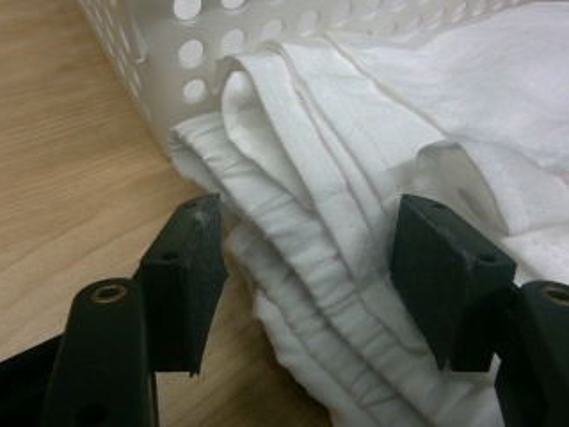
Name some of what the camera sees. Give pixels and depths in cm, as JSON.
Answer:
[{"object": "cloth", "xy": [315, 267], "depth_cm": 9.7}]

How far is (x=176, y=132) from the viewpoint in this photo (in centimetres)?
12.7

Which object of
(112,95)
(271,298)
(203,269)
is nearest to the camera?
(203,269)

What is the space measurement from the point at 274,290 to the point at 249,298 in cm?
2.4

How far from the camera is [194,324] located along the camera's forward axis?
7.7cm

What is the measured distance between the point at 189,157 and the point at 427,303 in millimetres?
87

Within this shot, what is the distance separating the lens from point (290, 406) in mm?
109

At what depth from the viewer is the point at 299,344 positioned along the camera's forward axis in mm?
99

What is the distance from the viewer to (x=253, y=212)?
4.09 inches

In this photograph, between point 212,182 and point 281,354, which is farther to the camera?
point 212,182

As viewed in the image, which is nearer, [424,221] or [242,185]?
[424,221]

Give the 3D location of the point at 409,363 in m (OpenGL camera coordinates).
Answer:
(0.029, -0.035, -0.089)

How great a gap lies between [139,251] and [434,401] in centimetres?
10.3

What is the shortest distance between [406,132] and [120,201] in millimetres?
108

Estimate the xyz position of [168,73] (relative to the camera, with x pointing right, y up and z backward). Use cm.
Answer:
(-3.7, 4.5, -12.1)

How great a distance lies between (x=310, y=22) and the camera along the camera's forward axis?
0.420 feet

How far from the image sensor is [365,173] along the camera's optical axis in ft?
0.35

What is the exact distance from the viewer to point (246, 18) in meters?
0.12
